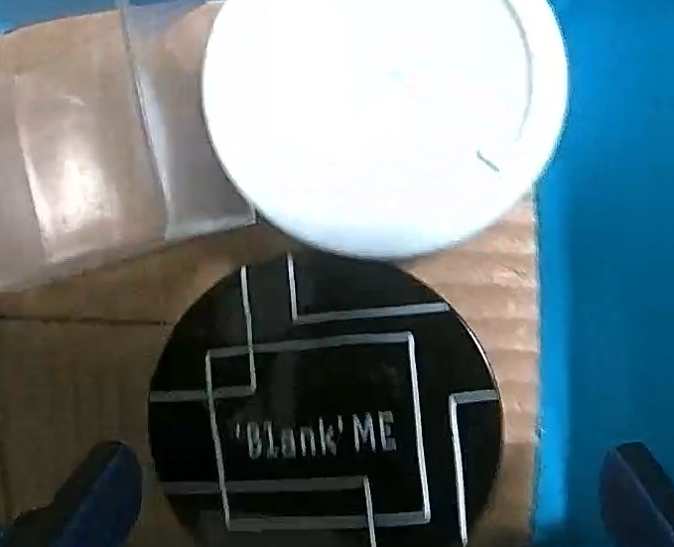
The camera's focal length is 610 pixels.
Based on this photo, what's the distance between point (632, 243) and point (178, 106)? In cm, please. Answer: 9.5 centimetres.
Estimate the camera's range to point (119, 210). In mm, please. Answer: 153 millimetres.
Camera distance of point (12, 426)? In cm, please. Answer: 15.9 centimetres.
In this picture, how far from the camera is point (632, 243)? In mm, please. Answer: 119 millimetres.
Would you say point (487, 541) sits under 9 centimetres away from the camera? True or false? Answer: False.
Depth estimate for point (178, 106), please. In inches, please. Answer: 4.1 inches.
